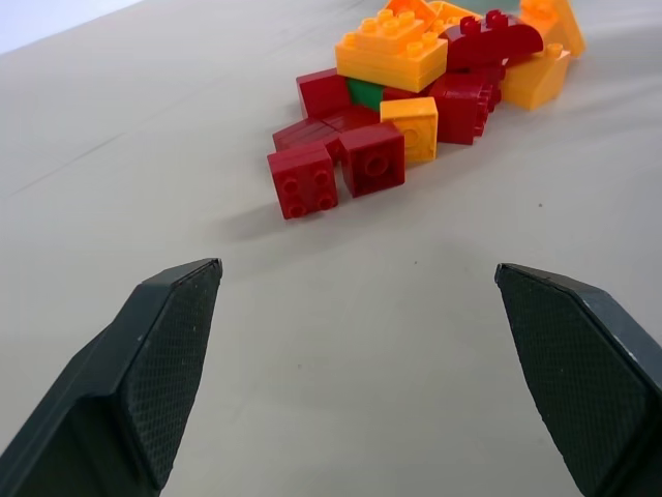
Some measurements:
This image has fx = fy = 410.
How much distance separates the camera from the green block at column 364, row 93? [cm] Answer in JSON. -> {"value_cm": 24.6}
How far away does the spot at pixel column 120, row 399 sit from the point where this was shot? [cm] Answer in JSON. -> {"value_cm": 5.7}
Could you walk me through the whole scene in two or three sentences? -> Toy building bricks, mostly red and yellow-orange with a bit of green, are piled on a pale, smooth surface. Two dark gripper fingers reach in from the lower left and lower right. The surface between the fingers is clear apart from a few tiny specks.
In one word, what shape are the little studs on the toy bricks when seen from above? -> Round
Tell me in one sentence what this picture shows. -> A gripper's two dark fingers are open over a pale surface, with a heap of colourful toy bricks beyond them.
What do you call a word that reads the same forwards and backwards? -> A palindrome
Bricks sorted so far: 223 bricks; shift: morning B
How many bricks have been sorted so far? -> 223 bricks
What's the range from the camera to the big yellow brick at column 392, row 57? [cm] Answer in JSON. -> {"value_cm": 22.0}
